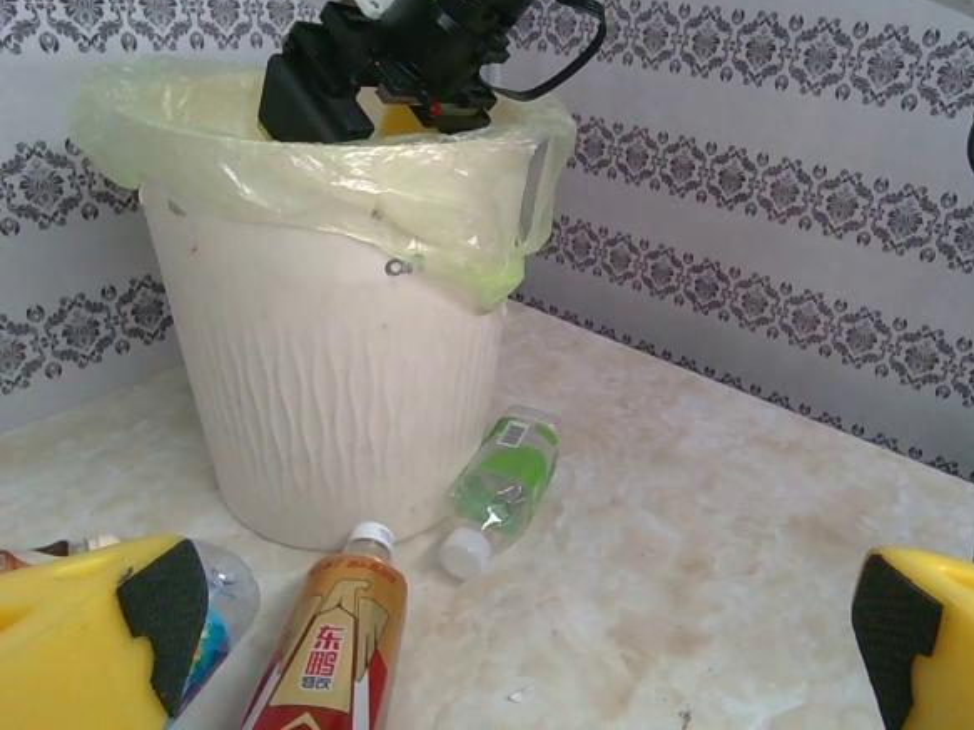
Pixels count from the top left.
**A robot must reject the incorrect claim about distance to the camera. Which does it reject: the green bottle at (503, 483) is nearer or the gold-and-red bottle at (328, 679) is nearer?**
the green bottle is nearer

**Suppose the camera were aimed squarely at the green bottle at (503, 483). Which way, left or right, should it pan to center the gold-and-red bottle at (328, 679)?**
left

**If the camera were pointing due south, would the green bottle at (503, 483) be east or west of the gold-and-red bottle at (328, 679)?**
west

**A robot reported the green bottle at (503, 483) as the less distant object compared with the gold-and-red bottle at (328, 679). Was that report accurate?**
no

